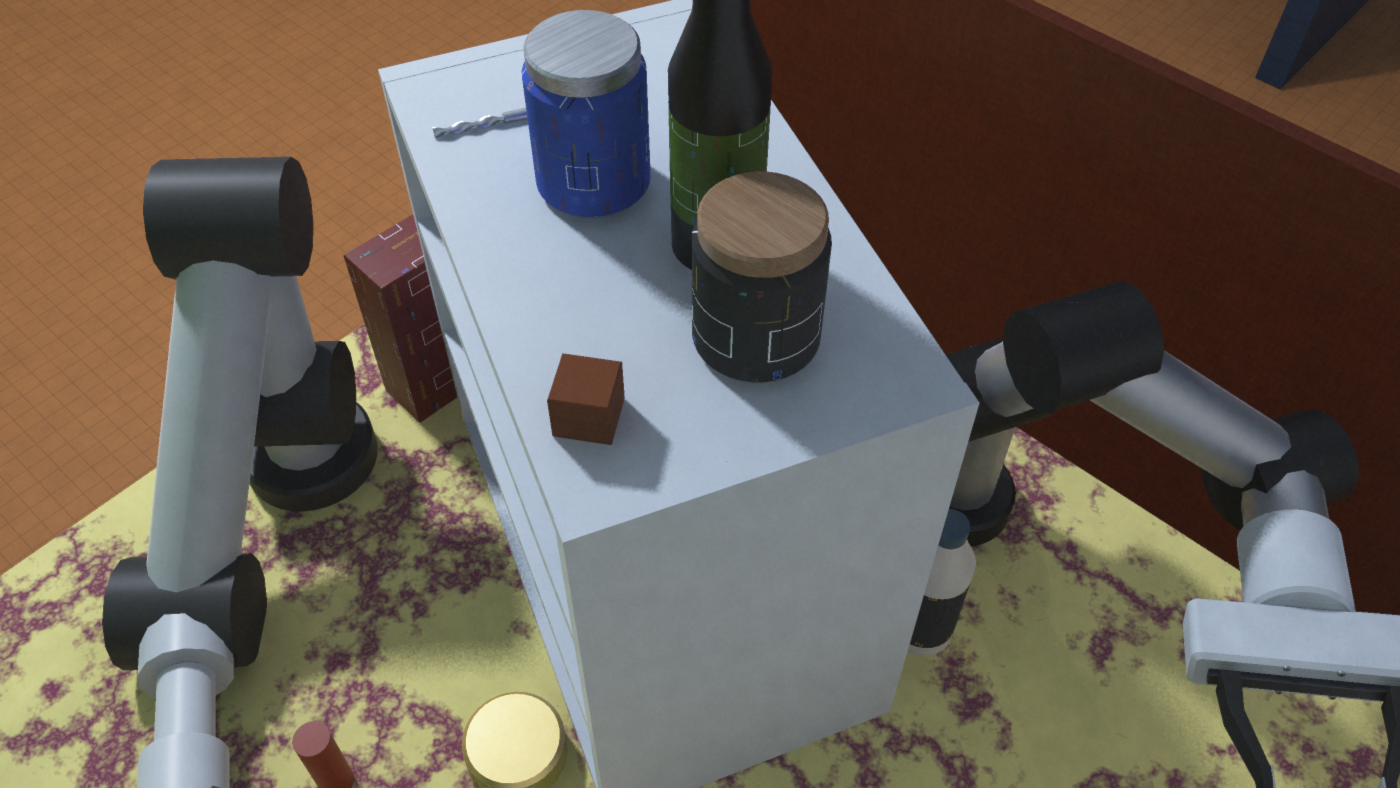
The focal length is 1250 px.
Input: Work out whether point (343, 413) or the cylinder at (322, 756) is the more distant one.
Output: point (343, 413)
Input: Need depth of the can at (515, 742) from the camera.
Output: 103.1 centimeters
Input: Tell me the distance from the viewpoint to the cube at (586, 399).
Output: 69.9 centimeters
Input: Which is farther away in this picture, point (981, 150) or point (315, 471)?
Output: point (981, 150)
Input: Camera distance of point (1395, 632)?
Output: 85.5 centimeters
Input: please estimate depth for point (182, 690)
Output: 101.1 centimeters
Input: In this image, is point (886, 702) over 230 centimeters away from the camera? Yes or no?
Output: no
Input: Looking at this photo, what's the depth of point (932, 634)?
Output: 108.6 centimeters
